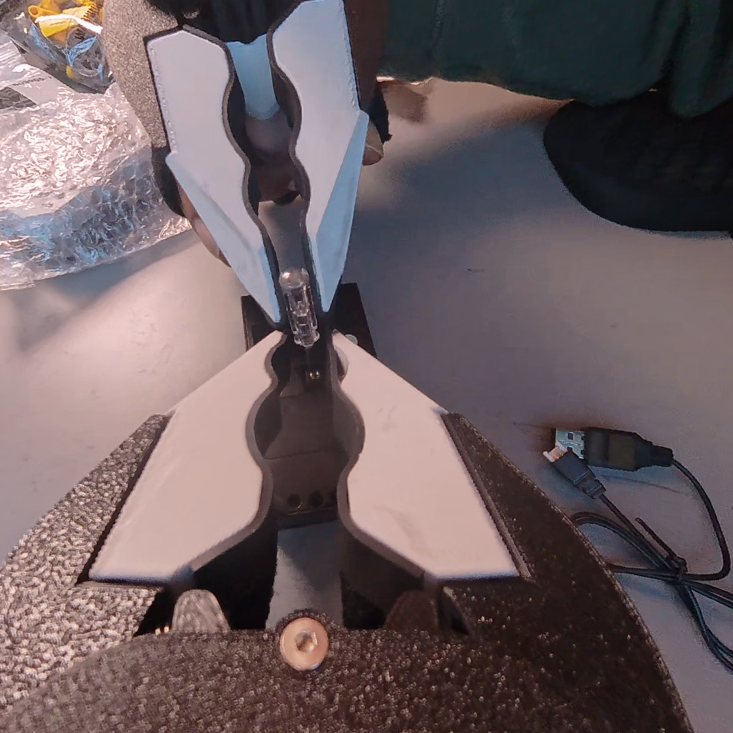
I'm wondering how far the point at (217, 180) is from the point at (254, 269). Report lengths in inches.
1.2 inches

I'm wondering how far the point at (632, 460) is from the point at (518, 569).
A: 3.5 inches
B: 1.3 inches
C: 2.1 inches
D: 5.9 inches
D

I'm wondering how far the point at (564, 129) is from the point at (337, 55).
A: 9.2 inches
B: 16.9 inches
A

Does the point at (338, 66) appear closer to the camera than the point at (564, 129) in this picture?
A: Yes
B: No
A

